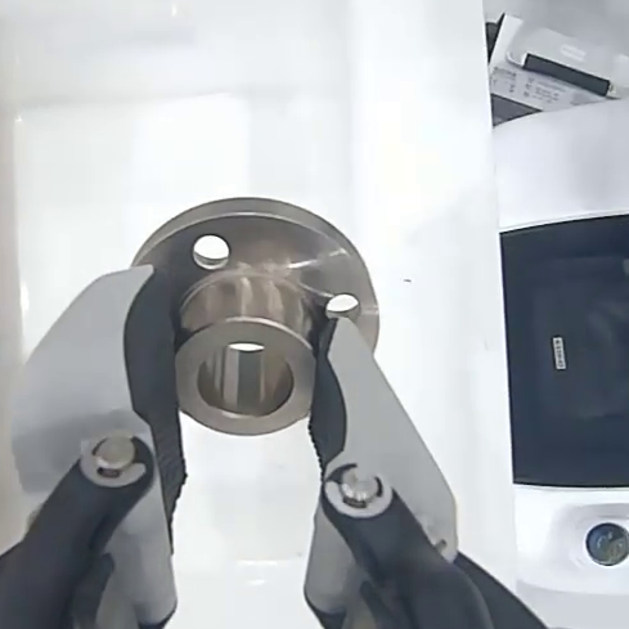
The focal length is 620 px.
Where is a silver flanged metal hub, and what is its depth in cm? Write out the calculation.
Position in the image: (252, 273)
Opposite edges: (229, 200), (299, 418)
Apparent size = √((299 - 229)² + (418 - 200)²) = 229 px
True size ≈ 4.7 cm
Depth = focal length · true size / apparent size = 620 · 4.7 / 229 = 12.7 cm
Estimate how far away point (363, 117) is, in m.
0.346
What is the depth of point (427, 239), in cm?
34.6
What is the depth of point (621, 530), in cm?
66.0
